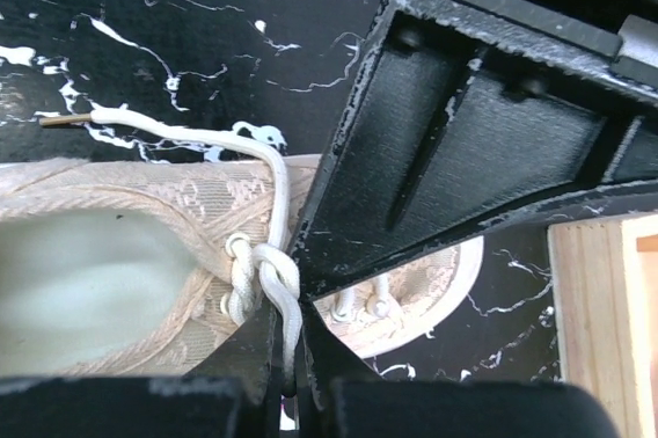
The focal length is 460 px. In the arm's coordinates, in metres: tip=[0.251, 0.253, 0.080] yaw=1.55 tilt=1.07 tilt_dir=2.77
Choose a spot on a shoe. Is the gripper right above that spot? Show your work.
Shoe: at (64, 267)
Going straight down, the gripper lands at: (212, 298)
Offset right in the image ~ -0.065 m
Offset up in the image ~ 0.012 m
Image right, in the arm's axes = (cos(yaw), sin(yaw)) = (cos(1.55), sin(1.55)) = (0.021, 1.000)
Image up, in the arm's axes = (-sin(yaw), cos(yaw)) = (-1.000, 0.021)
Move = offset right * image right + offset up * image up = -0.065 * (0.021, 1.000) + 0.012 * (-1.000, 0.021) = (-0.013, -0.065) m
New position = tip + move = (0.251, 0.253) + (-0.013, -0.065) = (0.238, 0.188) m
Distance to move = sqrt((-0.013)**2 + (-0.065)**2) = 0.066 m
Lined up (within 0.02 m)? 0.066 >= 0.02, so no
